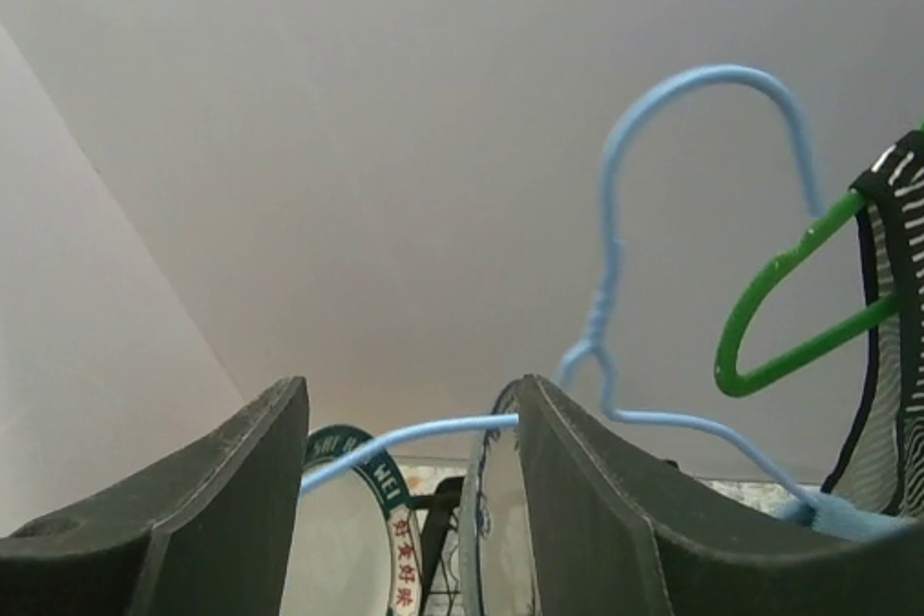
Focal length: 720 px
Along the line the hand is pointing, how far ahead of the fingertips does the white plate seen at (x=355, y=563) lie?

That'd be 115 millimetres.

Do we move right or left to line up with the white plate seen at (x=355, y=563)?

Left, that's it.

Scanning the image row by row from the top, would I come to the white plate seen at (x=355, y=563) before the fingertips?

No.

